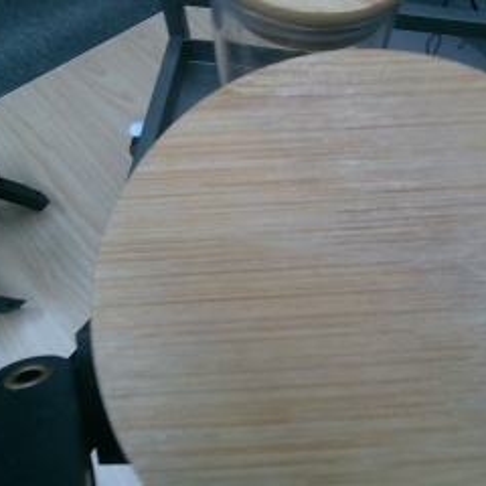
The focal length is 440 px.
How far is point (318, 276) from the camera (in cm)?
6.2
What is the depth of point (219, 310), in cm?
6.0
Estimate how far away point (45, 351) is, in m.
0.35
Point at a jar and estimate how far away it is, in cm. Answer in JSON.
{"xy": [270, 31], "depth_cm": 13.2}
